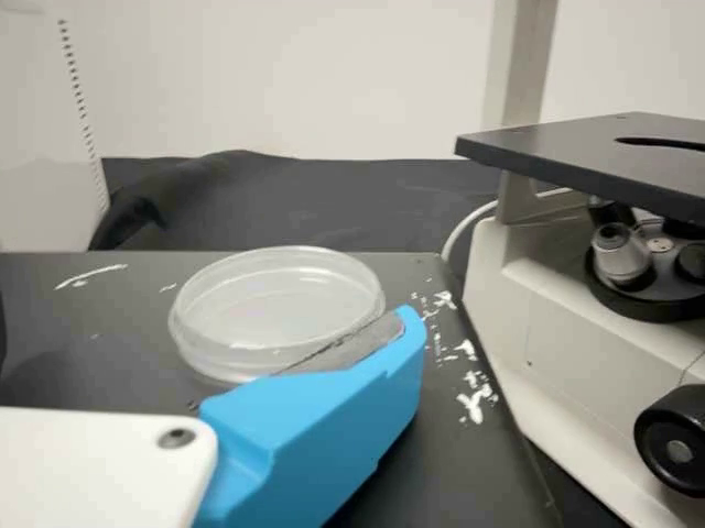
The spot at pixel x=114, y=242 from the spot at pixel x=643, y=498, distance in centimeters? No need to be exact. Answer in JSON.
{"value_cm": 57}

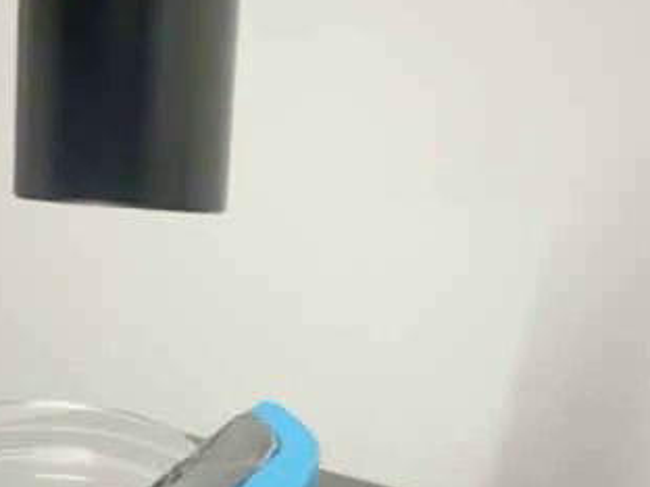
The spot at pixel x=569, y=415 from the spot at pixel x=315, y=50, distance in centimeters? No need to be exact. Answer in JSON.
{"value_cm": 20}

